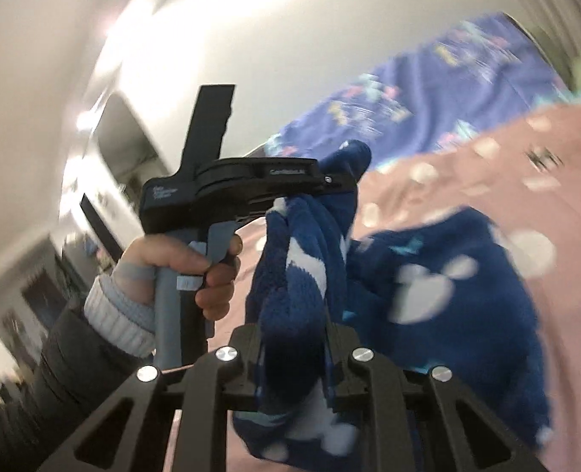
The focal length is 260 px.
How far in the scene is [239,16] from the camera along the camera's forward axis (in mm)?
1154

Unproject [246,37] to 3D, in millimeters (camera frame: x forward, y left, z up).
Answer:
(1222, 269, 1200)

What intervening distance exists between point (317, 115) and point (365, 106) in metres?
0.253

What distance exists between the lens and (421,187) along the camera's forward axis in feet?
1.968

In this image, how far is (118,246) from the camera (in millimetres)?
3385

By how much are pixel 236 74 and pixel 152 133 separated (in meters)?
1.032

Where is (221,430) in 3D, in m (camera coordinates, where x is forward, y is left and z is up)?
(0.051, 0.018, -0.050)

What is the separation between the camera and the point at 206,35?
1290mm

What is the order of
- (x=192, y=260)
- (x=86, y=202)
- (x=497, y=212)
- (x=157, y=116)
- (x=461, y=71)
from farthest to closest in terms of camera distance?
(x=86, y=202), (x=157, y=116), (x=461, y=71), (x=497, y=212), (x=192, y=260)

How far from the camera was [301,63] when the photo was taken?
119.4 cm

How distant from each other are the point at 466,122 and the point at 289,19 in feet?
3.528

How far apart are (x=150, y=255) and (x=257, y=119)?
1.506 meters

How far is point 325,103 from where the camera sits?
1140 mm

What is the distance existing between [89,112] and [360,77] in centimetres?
272.5

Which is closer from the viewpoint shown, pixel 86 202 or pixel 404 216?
pixel 404 216

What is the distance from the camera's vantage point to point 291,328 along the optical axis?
3.75 inches

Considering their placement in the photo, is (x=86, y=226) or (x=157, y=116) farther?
(x=86, y=226)

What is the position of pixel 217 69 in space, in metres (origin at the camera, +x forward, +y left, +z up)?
(1.406, 0.476, 1.087)

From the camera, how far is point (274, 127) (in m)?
1.453

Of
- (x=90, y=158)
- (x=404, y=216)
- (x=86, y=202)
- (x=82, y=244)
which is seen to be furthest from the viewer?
(x=82, y=244)

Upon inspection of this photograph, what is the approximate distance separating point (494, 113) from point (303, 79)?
0.980m

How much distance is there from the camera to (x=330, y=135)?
1155 mm

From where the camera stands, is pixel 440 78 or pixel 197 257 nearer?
pixel 197 257
